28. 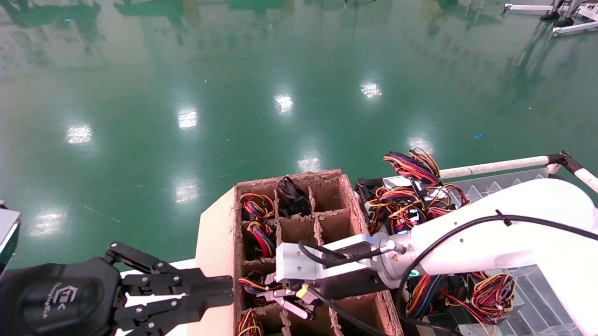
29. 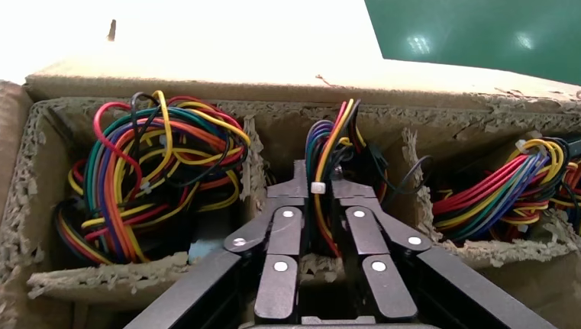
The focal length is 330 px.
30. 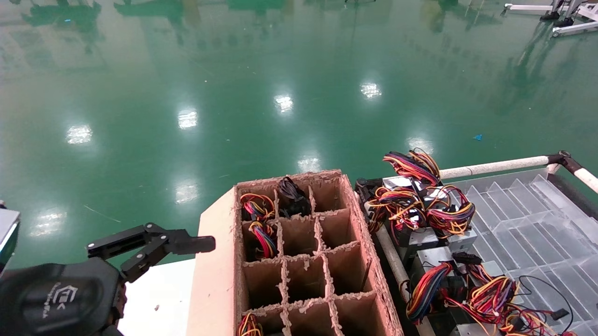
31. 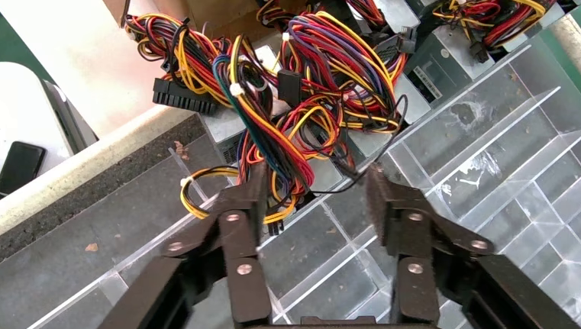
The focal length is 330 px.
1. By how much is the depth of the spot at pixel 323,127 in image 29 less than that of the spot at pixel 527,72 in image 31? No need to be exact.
37 cm
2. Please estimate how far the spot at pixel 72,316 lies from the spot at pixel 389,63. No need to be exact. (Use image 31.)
45 cm
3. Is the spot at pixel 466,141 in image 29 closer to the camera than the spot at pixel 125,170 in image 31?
yes
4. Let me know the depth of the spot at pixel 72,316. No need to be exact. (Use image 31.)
39 cm
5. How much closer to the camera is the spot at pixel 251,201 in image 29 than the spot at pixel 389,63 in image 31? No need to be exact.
16 cm
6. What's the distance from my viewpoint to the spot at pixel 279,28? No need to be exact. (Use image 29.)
50 cm
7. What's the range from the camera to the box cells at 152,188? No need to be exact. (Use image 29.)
15 cm
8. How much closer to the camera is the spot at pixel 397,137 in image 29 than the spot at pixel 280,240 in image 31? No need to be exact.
23 cm
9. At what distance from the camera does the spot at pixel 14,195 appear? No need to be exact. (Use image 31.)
32 cm
